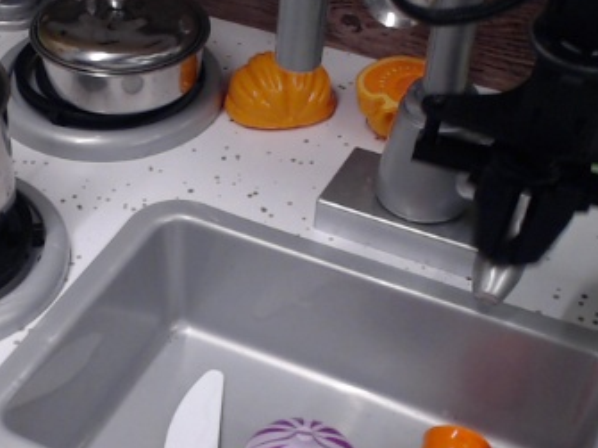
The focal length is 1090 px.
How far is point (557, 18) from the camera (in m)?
0.39
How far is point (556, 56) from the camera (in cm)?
38.4
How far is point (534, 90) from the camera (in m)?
0.41
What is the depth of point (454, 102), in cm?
43.7
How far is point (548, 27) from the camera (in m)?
0.39
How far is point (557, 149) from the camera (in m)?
0.42
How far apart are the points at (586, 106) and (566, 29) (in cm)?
3.2
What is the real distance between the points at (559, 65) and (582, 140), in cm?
4.0
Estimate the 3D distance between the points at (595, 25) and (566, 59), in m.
0.01
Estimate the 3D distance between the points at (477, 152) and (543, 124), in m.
0.04
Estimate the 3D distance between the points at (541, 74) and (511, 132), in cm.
3.2
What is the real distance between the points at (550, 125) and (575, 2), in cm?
5.2
